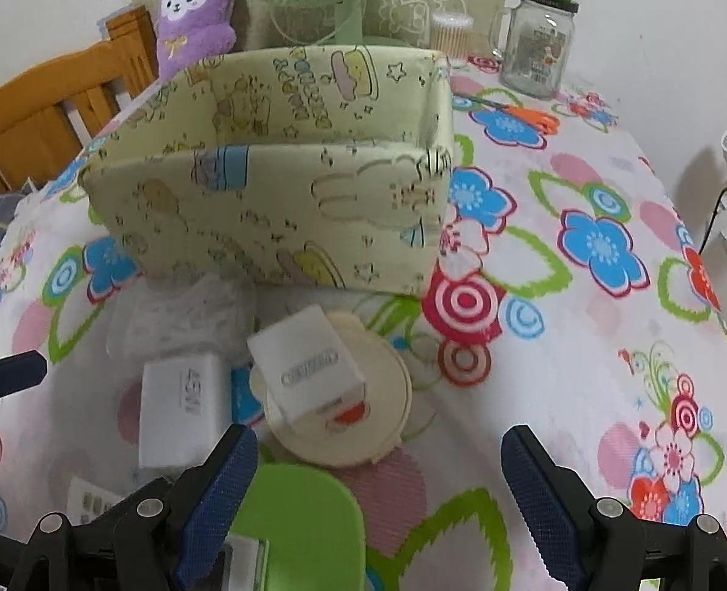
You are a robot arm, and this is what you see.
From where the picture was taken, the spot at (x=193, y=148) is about 25.9cm away.
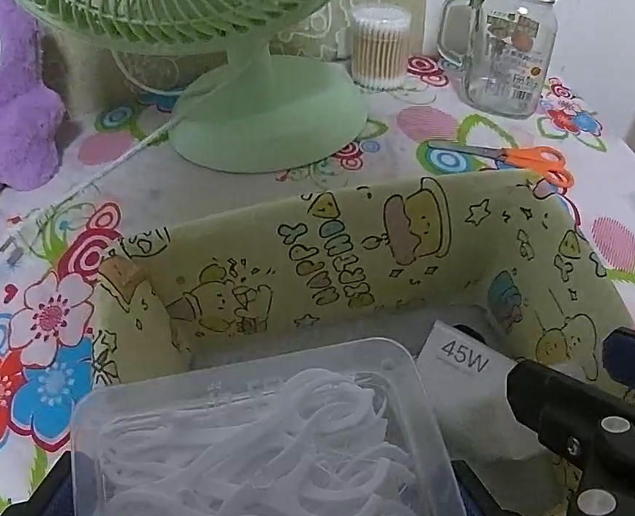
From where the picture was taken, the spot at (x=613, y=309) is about 14.8cm away.
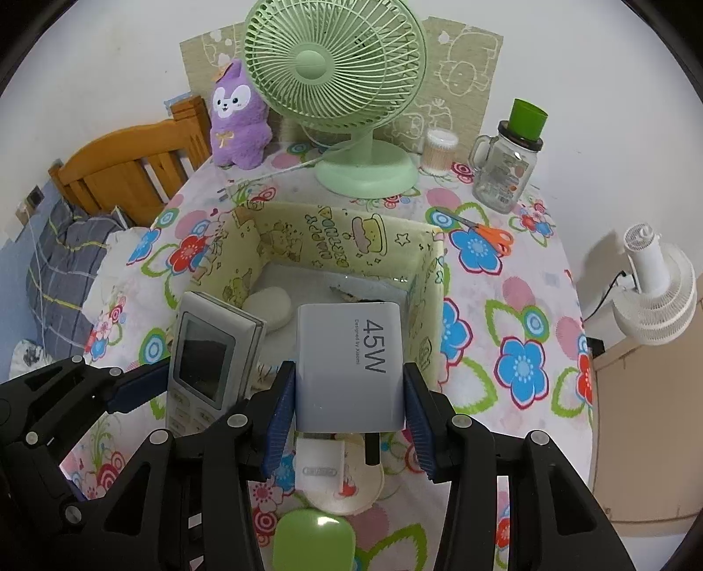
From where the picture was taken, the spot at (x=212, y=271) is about 21.2cm away.
